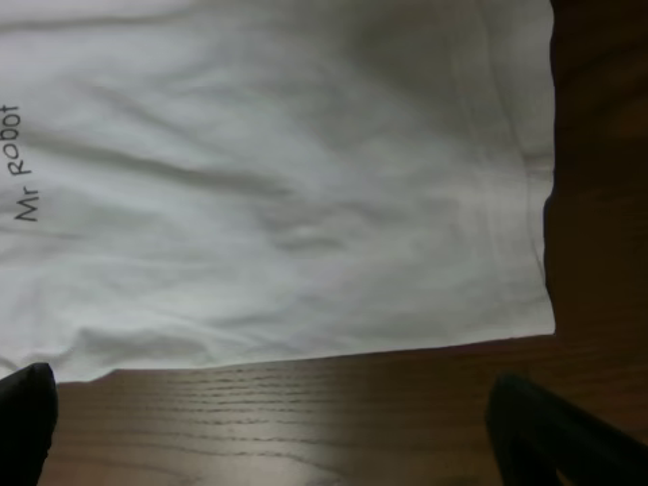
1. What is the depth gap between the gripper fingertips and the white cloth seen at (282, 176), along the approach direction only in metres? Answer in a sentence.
For the fingertips to be even with the white cloth, the arm must advance 0.165 m.
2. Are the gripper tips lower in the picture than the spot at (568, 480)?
No.
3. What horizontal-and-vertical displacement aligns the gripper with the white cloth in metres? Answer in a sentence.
For a straight-on approach to the white cloth, shift the end effector 0.005 m right and 0.003 m up.
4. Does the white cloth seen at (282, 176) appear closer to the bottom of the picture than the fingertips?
No.
